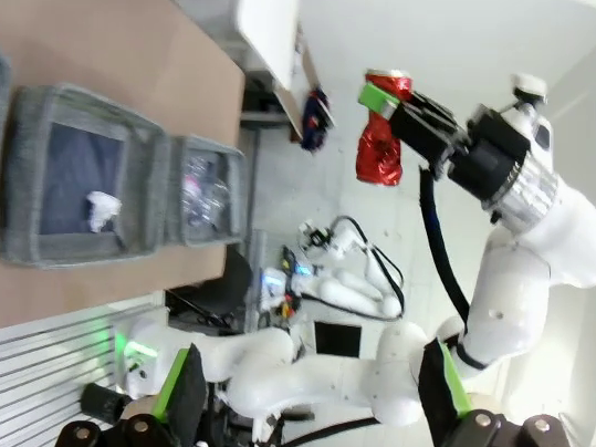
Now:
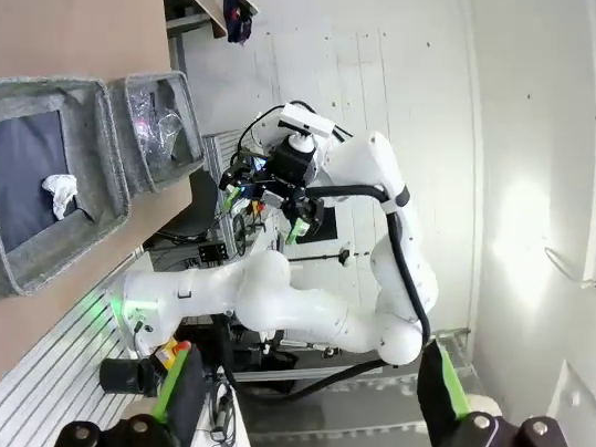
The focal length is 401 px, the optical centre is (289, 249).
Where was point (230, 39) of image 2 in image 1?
[303, 145]
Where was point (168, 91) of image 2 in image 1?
[225, 165]
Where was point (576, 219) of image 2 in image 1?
[595, 383]
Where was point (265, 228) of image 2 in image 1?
[289, 334]
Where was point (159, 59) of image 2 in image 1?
[225, 133]
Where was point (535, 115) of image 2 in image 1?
hidden
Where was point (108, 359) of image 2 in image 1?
[96, 384]
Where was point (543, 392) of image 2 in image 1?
out of view
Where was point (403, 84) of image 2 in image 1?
[456, 228]
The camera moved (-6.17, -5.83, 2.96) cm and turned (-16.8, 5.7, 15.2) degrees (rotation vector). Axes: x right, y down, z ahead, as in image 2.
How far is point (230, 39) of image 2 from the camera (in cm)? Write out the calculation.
Same point in image 1: (303, 145)
Lens distortion: too large to triangulate
Depth ≈ 246.2 cm
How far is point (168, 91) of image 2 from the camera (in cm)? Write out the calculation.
Same point in image 1: (225, 165)
Lens distortion: too large to triangulate
Depth ≈ 82.0 cm
